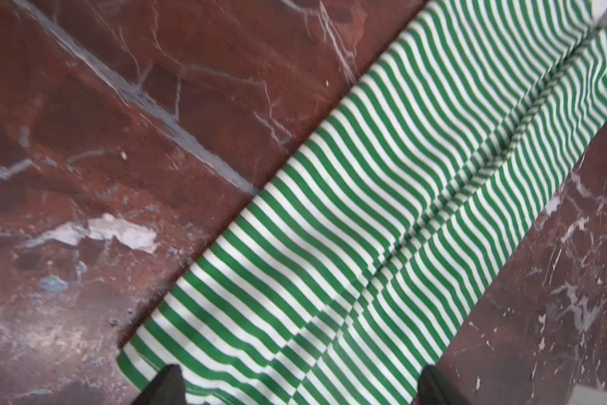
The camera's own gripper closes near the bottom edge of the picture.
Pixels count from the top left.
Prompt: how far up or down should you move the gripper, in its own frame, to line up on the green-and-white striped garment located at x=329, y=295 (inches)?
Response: It's 2.4 in down.

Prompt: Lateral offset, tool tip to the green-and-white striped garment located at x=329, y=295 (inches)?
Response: Should be 0.7 in right.

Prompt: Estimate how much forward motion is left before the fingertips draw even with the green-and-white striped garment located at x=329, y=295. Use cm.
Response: Around 10.0 cm forward.

